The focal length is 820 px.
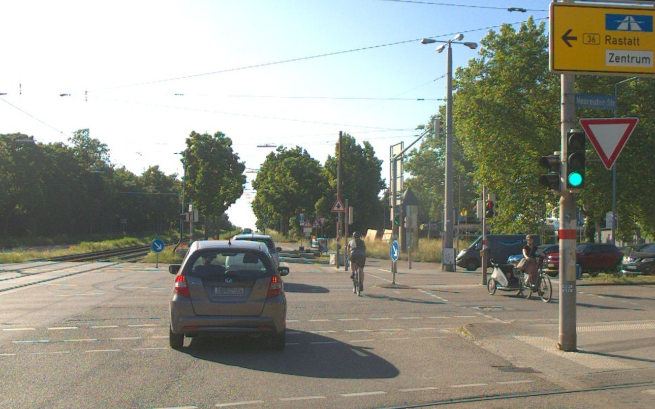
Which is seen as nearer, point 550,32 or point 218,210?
point 550,32

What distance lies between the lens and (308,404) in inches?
316

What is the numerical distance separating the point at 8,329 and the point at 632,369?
10.1 meters

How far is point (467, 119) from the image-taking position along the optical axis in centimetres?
6006

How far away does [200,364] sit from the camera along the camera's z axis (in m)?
10.5

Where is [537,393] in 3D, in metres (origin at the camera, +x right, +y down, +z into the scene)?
(2.27, 1.95, 8.87)

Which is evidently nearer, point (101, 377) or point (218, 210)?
point (101, 377)

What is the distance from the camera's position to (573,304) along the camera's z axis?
850 inches

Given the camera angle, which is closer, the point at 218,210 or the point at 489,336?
the point at 489,336

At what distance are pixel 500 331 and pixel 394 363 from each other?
4.19 m

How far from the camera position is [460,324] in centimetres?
1626

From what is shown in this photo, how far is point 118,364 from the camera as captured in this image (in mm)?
10250

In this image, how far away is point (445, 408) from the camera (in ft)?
26.2

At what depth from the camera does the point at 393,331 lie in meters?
14.8

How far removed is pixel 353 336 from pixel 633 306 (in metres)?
10.7

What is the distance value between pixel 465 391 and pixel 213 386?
9.10ft

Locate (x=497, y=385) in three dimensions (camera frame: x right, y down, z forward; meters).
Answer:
(1.94, 1.98, 9.37)

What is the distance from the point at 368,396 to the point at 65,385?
10.8 ft

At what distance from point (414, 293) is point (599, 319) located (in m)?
7.14

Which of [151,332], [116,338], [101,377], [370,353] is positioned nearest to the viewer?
[101,377]

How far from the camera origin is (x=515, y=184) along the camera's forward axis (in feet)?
202

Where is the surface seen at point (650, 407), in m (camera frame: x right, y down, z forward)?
(3.20, 1.92, 8.18)

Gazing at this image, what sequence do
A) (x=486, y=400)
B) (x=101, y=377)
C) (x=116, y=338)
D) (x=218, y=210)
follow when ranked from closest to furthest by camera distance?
1. (x=486, y=400)
2. (x=101, y=377)
3. (x=116, y=338)
4. (x=218, y=210)
